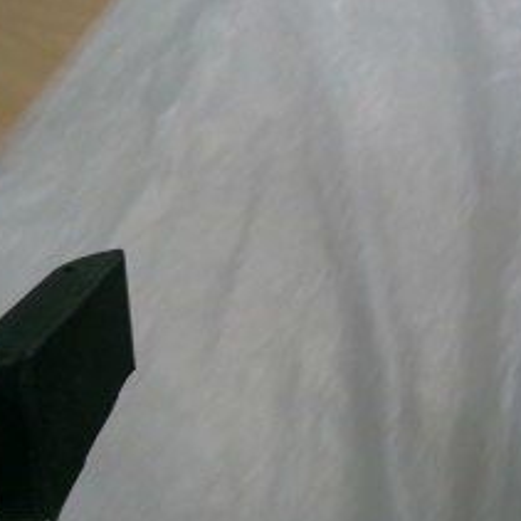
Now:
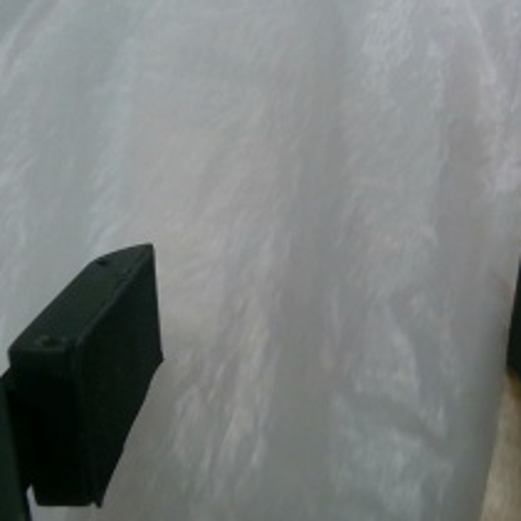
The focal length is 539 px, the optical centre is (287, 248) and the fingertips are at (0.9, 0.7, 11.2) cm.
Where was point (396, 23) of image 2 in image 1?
[492, 5]
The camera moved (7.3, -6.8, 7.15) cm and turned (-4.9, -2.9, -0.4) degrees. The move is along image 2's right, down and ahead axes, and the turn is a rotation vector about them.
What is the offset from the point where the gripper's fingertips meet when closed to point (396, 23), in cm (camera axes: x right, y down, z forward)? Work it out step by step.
In image 1: (492, 5)
Lens distortion: small
Without the rotation = (492, 5) rotated by (4.9, 2.9, 0.4) degrees = (536, -57)
Parallax in x = 536 - 396 = 140 px
Pixels from centre = 536 - 287 = 249 px
Depth = (focal length * move right - pixels from centre * move ahead) / parallax = (539 * 7.3 - 249 * 7.15) / 140 = (3934.7 - 1780.35) / 140 = 2154.35 / 140 = 15.4 cm
Right of the camera = (x - centre x) * depth / focal length = (396 - 287) * 15.4 / 539 = 3.1 cm
Down from the camera = (y - centre y) * depth / focal length = (23 - 248) * 15.4 / 539 = -6.4 cm
Offset = (right, down, depth) - fingertips = (3.1, -6.4, 15.4) - (0.9, 0.7, 11.2) = (2.2, -7.1, 4.2) cm
Between the fingers? no
